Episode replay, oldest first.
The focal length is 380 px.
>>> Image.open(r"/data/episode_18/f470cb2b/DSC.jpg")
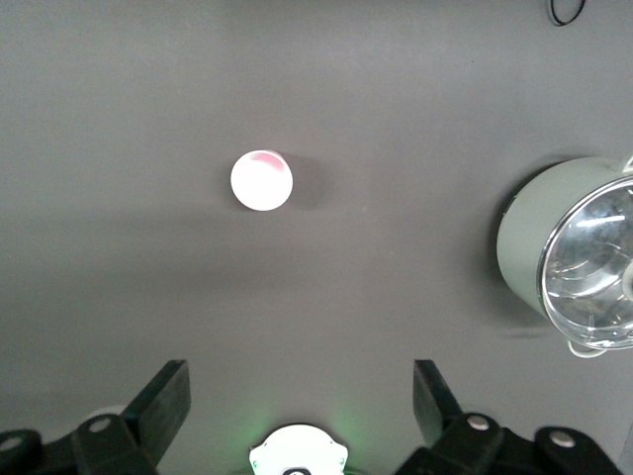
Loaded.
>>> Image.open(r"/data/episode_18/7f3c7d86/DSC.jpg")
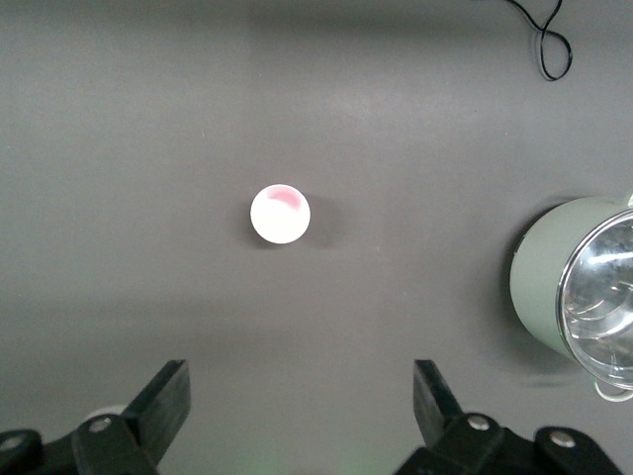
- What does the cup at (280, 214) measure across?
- Probably around 7.8 cm.
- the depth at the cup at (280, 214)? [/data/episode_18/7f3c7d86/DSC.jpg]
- 51.6 cm or so.
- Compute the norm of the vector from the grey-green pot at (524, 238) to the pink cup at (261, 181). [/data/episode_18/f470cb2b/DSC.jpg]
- The distance is about 36.9 cm.
